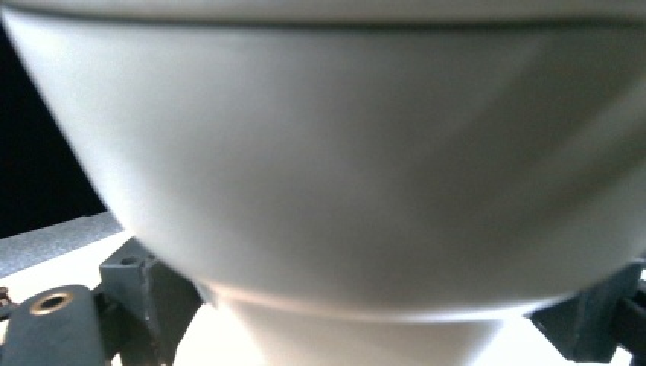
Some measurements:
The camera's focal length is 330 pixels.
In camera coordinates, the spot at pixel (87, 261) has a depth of 0.467 m.
